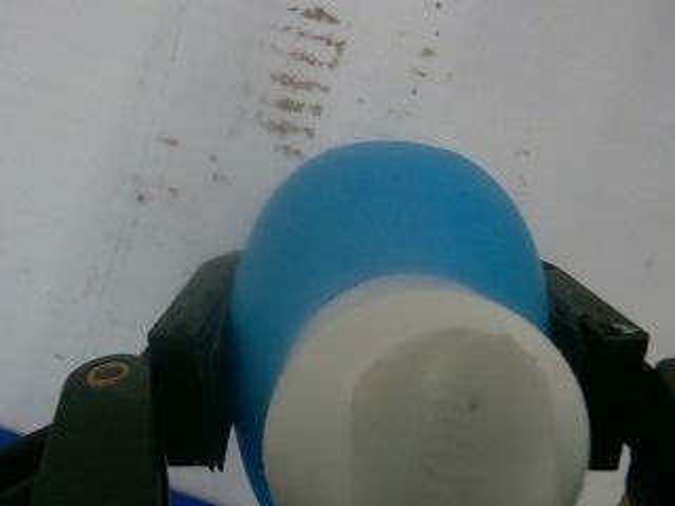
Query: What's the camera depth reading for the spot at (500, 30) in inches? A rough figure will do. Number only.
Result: 9
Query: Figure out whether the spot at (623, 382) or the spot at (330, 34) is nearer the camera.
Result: spot at (623, 382)
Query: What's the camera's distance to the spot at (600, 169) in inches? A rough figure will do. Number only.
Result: 9
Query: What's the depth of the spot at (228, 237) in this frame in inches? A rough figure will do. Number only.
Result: 9
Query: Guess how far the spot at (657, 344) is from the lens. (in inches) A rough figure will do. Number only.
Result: 9
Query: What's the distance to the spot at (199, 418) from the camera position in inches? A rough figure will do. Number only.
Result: 3
